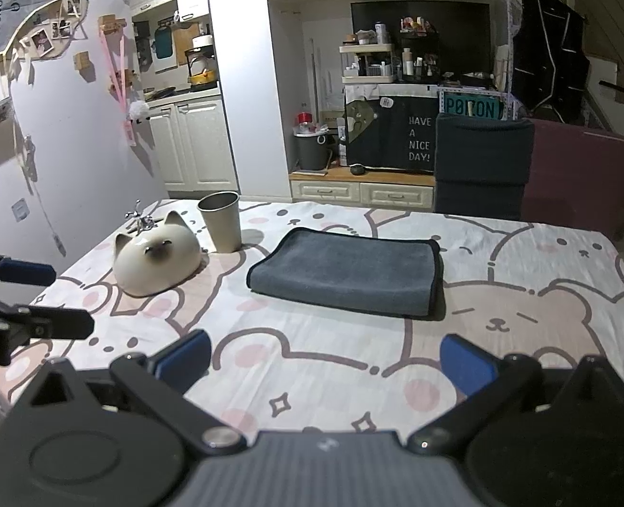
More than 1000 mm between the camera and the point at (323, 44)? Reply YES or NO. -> YES
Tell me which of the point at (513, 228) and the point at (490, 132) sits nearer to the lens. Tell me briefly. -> It's the point at (513, 228).
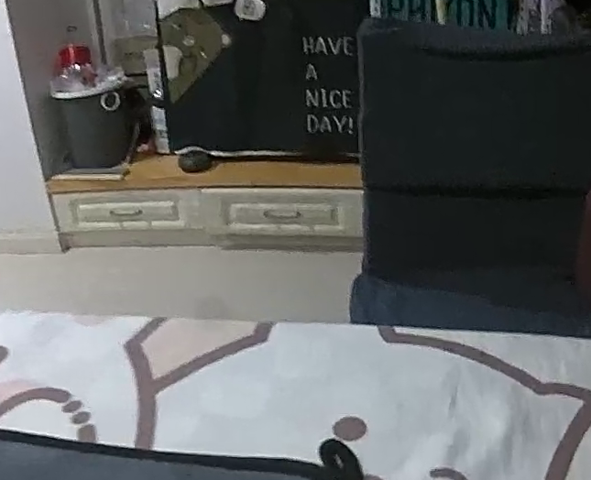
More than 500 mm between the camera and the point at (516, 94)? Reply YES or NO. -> YES
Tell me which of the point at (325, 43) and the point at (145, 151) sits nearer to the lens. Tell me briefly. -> It's the point at (325, 43).
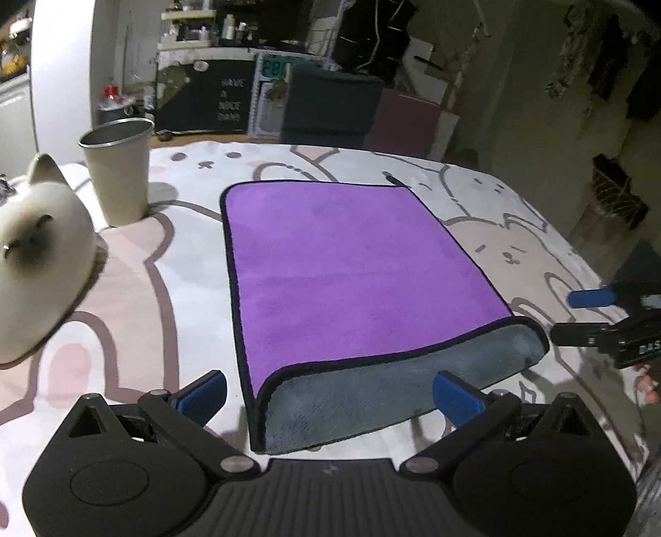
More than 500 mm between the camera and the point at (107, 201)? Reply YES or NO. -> NO
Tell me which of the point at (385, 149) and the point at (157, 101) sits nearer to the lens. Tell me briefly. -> It's the point at (157, 101).
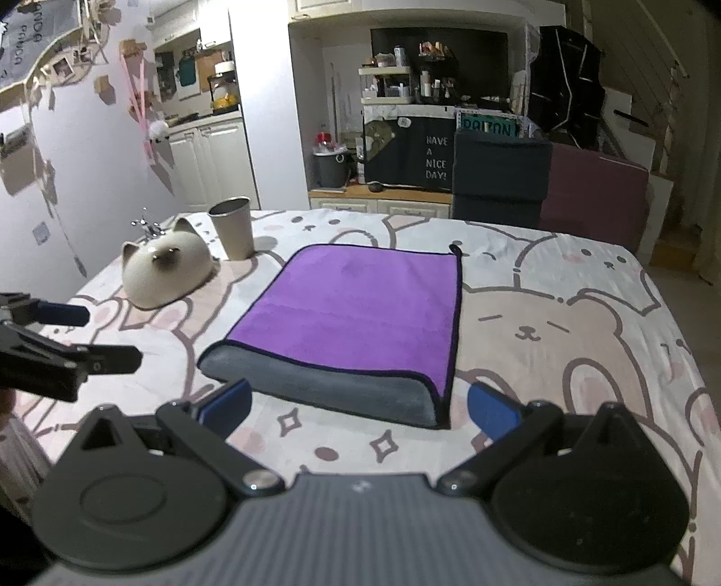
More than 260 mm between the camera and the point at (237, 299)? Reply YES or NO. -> YES
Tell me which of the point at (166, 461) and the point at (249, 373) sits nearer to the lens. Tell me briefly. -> It's the point at (166, 461).
